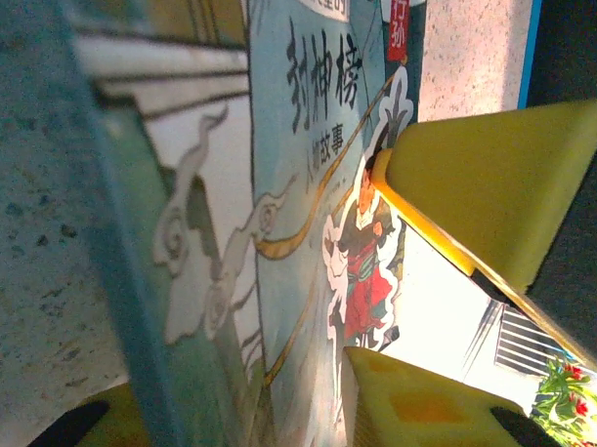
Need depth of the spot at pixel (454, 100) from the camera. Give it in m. I'd estimate 0.218 m.
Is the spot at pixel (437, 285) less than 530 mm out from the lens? Yes.
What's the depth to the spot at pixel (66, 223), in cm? Approximately 7.4 cm.
